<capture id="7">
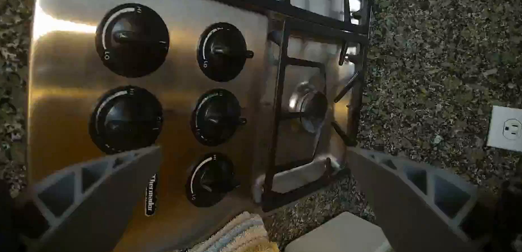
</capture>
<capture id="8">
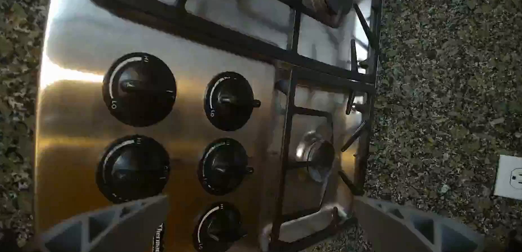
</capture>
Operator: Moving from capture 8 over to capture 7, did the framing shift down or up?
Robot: down
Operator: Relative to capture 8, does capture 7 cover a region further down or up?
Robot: down
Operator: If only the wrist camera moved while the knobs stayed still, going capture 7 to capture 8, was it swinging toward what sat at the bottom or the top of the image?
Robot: the top
